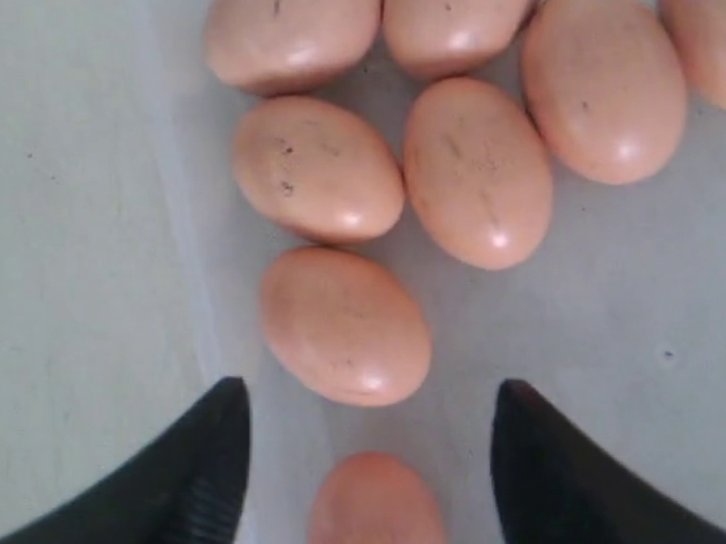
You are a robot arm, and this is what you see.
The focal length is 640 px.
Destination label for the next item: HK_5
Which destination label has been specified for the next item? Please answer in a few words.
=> HK_5
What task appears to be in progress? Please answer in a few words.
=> Picking up or placing eggs
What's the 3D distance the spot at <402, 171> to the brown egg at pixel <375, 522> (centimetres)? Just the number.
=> 10.2
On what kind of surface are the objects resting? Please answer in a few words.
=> A plain, smooth grey surface
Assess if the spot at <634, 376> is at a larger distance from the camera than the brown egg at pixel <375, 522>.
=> Yes.
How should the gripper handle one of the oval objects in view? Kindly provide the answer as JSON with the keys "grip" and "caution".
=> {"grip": "Close slowly and evenly around the sides with light force.", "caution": "Treat it as fragile, and avoid knocking it against its neighbours."}
